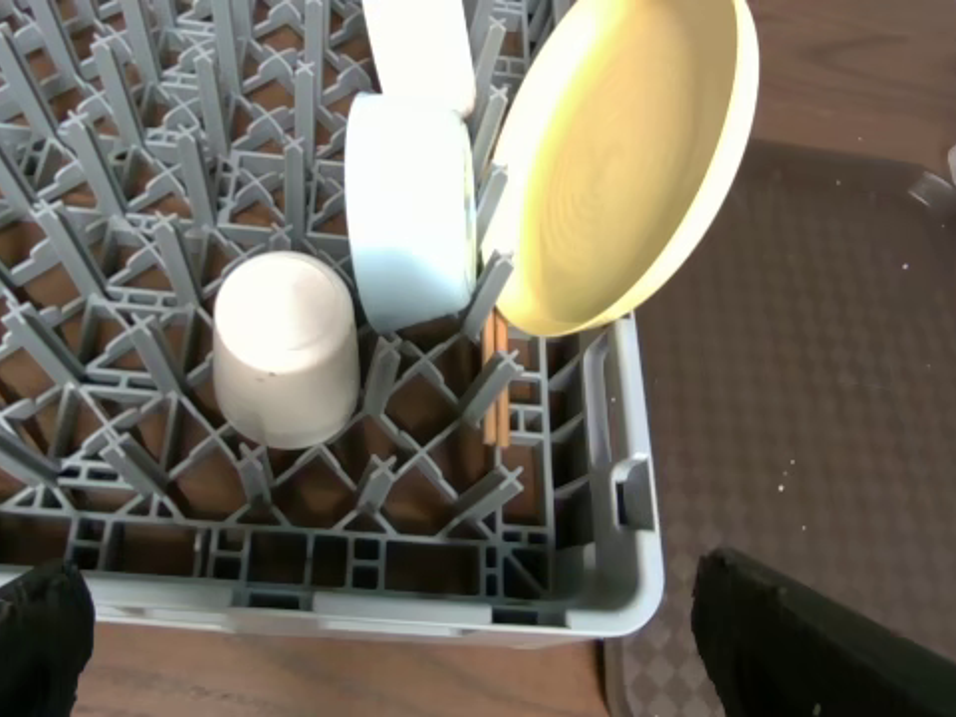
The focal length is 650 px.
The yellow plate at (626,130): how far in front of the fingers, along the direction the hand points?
0.262 m
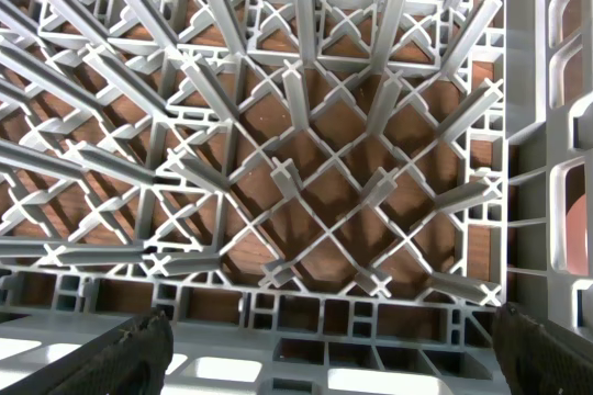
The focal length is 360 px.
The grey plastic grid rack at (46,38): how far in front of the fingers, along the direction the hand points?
0.230 m
